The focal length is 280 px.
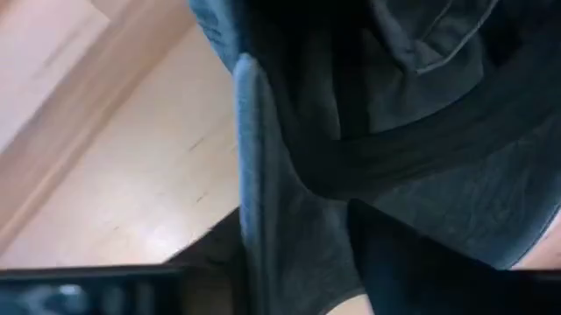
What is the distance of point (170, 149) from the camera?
14.0 centimetres

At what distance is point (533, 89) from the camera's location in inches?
5.90

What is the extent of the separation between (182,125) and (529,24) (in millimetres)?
184

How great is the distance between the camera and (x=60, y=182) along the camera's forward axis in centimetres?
13.4

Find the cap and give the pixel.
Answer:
[254,175]

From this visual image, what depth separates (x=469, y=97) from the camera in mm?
155

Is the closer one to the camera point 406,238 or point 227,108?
point 406,238

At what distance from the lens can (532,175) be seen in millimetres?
148

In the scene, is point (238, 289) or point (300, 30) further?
point (300, 30)

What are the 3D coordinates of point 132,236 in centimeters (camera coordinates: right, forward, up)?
(-7.9, 14.8, -4.0)

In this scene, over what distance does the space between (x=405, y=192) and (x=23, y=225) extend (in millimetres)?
190

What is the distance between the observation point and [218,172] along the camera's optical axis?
0.147 m

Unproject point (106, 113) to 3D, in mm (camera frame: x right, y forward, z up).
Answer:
(-81, 129, 21)

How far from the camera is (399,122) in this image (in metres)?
0.154

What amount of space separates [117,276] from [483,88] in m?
0.186

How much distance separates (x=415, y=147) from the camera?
0.496ft

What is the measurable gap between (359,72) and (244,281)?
11.2 centimetres
